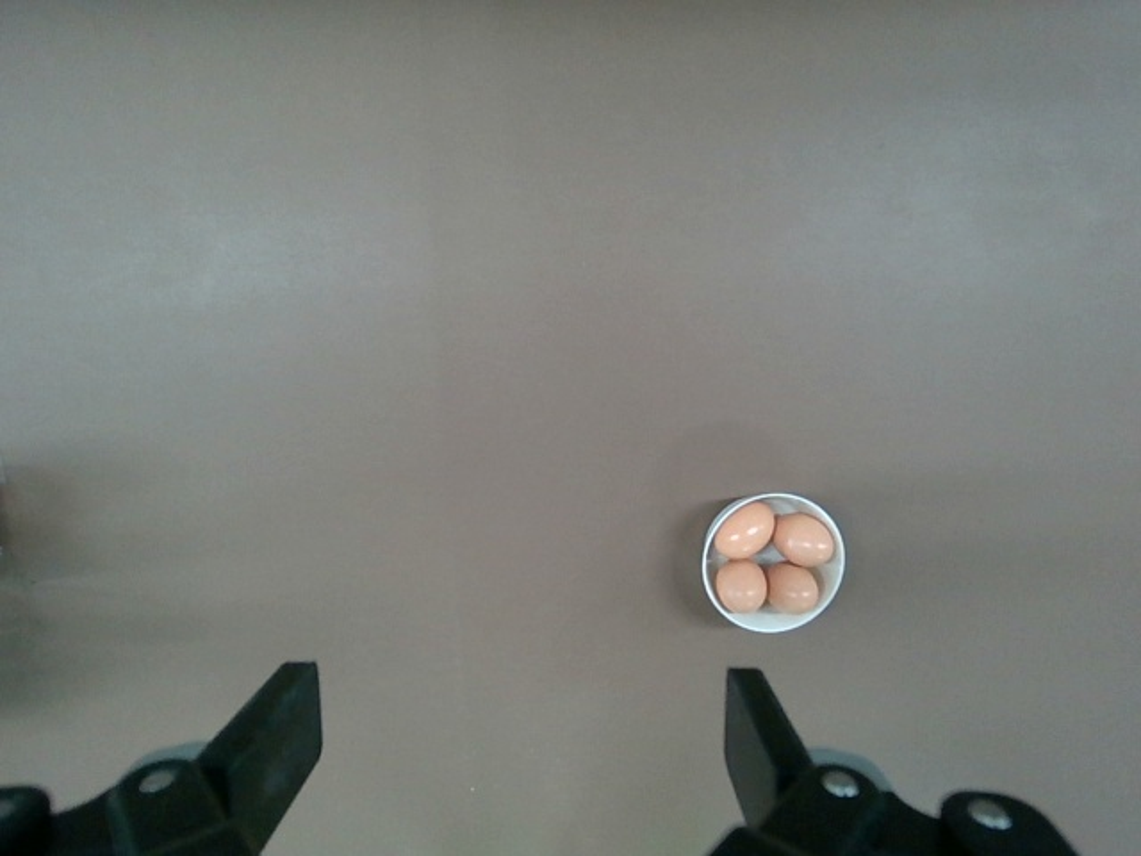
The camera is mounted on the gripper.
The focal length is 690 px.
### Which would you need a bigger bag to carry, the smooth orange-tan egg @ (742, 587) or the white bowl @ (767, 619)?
The white bowl

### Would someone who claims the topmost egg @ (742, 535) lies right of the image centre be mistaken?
No

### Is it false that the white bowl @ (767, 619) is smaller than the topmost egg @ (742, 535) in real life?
Yes

